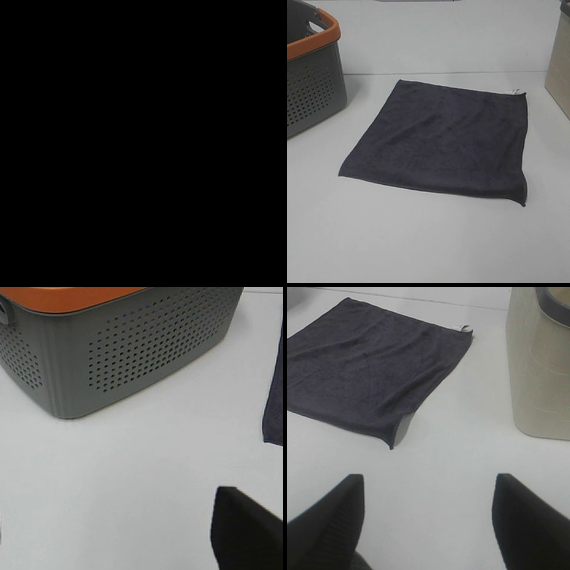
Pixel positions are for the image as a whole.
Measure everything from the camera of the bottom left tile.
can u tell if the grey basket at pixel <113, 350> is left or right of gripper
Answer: right
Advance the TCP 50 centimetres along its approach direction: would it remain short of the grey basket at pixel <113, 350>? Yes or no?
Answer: no
